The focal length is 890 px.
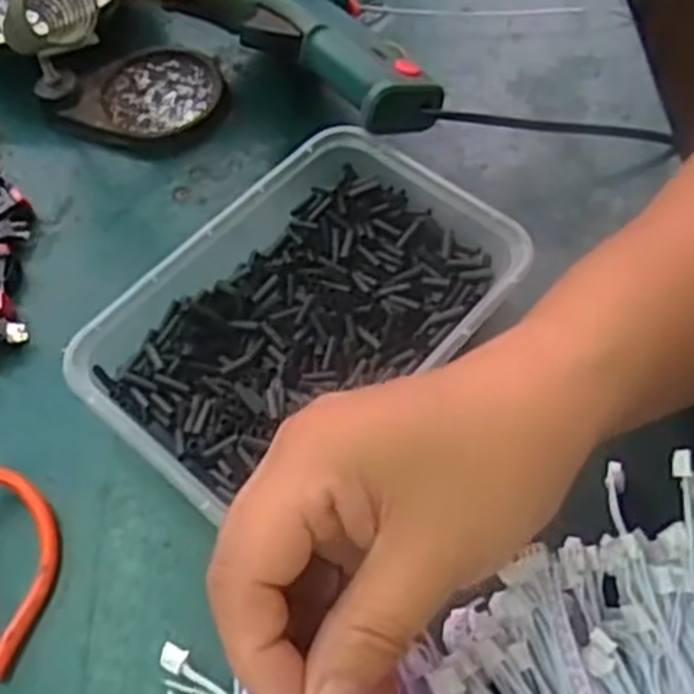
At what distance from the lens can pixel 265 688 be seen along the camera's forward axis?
0.22m

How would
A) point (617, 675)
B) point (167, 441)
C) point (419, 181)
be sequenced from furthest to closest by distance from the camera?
point (419, 181), point (167, 441), point (617, 675)

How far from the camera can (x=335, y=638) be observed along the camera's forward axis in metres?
0.23

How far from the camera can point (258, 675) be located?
22.2 cm

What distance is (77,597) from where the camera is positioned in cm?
32.8

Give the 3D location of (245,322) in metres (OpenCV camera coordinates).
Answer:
(-0.042, -0.011, 0.368)

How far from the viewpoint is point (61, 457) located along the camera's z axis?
1.169 ft

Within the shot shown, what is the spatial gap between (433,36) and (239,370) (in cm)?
22.5

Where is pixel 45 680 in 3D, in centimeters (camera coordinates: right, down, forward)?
(-10.4, 11.4, 31.6)

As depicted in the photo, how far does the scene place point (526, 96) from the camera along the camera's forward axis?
0.44m

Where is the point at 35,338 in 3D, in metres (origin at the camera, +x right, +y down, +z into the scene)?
(-0.136, -0.005, 0.386)

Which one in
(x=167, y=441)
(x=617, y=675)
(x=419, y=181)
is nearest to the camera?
(x=617, y=675)

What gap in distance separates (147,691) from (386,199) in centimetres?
21.2

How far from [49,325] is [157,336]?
62mm

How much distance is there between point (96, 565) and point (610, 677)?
0.18 metres

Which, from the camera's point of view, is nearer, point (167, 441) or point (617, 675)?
point (617, 675)

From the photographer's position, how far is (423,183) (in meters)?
0.37

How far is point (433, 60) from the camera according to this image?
17.98 inches

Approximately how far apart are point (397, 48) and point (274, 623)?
0.34 metres

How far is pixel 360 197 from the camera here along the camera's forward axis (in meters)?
0.39

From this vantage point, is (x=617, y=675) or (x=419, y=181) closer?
(x=617, y=675)

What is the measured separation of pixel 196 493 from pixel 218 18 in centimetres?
24.1
